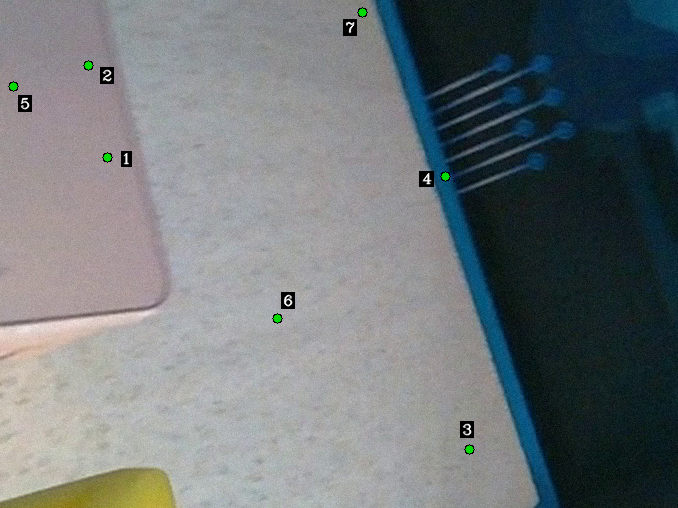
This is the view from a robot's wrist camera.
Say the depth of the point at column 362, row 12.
Estimated at 77 centimetres.

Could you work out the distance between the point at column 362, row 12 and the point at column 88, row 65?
I'd say 47 centimetres.

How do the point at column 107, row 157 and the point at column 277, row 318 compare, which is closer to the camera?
The point at column 107, row 157, by the look of it.

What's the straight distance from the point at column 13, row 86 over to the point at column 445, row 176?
That's roughly 56 centimetres.

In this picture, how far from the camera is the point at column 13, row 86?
32 centimetres.

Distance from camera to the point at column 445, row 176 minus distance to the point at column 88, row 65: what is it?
47 centimetres more distance.

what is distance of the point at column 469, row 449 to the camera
66 centimetres.

